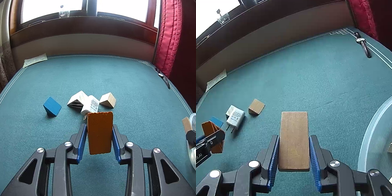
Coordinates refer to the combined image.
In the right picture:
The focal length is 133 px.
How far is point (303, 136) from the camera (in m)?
0.117
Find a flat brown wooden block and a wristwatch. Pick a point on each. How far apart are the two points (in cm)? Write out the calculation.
Flat brown wooden block: pixel (294, 140), depth ≈ 11.4 cm
Wristwatch: pixel (363, 44), depth ≈ 29.8 cm
Offset in the image plane ≈ 26.7 cm
Depth offset = 29.8 − 11.4 = 18.4 cm
Straight-line distance = √(offset in the image plane² + depth offset²) = √(26.7² + 18.4²) = 32.4 cm
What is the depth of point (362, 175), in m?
0.069
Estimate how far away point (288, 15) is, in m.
0.494
